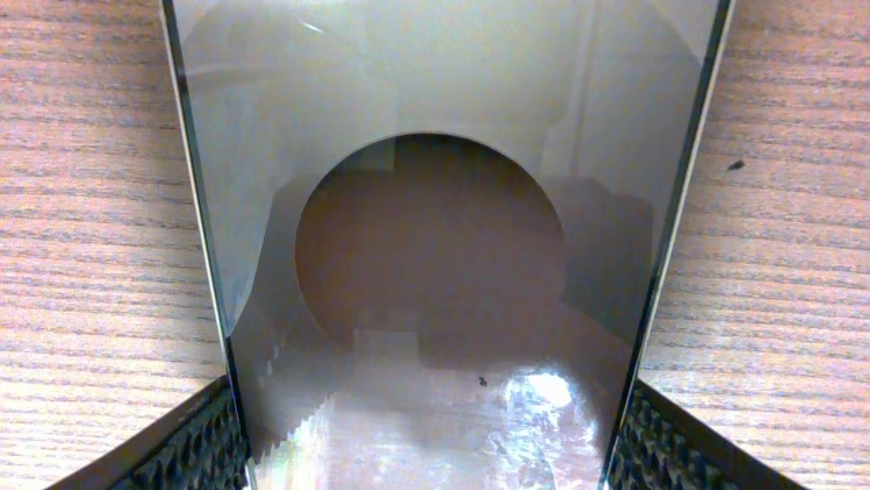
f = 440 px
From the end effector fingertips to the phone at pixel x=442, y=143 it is 56 millimetres.
